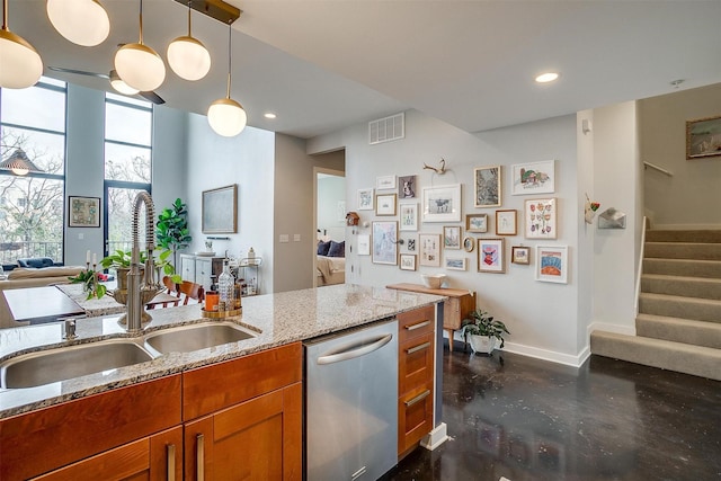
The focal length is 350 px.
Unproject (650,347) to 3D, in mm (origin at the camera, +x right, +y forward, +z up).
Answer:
(2799, 3361, -1032)

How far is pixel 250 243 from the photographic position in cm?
593

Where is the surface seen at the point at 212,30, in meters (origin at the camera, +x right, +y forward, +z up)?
(-1.06, 2.49, 1.50)

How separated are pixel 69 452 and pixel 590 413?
2.93 metres

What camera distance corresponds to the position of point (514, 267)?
3703 mm

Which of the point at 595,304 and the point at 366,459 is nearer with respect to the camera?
the point at 366,459

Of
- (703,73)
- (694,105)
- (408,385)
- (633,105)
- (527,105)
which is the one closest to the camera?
(408,385)

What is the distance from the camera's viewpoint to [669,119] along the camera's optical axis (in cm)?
529

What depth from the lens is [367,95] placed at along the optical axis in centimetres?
392

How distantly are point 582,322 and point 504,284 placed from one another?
0.82m

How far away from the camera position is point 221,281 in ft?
5.56

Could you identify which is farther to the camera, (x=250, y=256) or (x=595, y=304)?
(x=250, y=256)

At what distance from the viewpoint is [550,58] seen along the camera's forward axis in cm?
225

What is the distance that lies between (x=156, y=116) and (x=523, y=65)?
335 inches

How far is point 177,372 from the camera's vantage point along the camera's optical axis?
1058mm

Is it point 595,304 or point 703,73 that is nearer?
point 703,73

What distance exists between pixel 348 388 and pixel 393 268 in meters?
3.18

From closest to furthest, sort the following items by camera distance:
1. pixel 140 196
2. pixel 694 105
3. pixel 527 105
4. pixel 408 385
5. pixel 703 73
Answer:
pixel 140 196, pixel 408 385, pixel 703 73, pixel 527 105, pixel 694 105

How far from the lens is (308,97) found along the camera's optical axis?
154 inches

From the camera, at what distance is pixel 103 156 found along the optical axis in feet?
24.8

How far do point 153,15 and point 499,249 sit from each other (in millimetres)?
3596

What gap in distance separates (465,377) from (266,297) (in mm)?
1964

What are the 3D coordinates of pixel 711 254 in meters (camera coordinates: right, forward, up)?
(4.27, 4.24, -0.16)
